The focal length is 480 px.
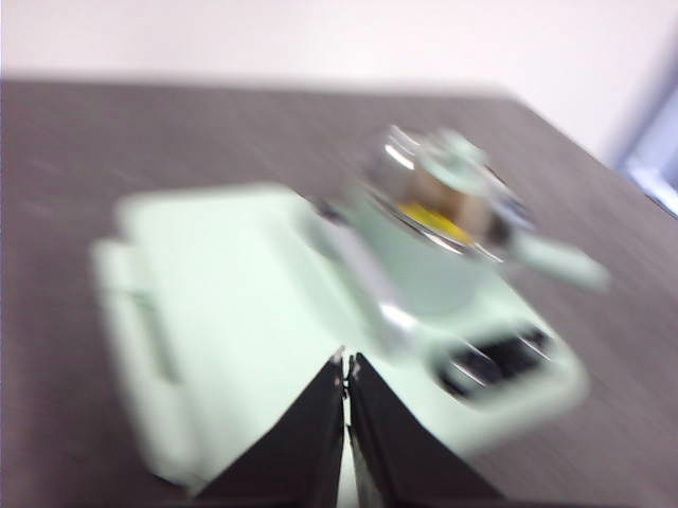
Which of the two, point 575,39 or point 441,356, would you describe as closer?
point 441,356

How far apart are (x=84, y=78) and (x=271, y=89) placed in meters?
0.27

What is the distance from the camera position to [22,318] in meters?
0.38

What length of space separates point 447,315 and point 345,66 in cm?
57.0

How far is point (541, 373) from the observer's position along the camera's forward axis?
0.41 m

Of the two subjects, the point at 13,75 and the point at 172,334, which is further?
the point at 13,75

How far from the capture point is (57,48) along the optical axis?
2.030 feet

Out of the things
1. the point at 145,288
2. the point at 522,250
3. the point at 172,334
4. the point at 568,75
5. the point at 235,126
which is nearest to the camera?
the point at 172,334

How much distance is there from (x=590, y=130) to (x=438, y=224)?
1123 millimetres

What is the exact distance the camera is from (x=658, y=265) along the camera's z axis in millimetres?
724

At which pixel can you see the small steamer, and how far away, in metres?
(424, 265), 0.389 metres

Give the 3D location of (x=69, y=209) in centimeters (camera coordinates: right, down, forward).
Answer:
(-27.5, -4.5, 47.9)

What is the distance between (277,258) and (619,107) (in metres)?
1.29

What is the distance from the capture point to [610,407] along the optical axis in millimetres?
485

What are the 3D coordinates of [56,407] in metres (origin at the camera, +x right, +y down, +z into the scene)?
(-0.205, 0.109, 0.341)

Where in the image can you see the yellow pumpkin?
(436, 220)

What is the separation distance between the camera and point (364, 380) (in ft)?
0.34

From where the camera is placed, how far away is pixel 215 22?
0.69 meters

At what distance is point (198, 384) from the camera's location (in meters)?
0.29
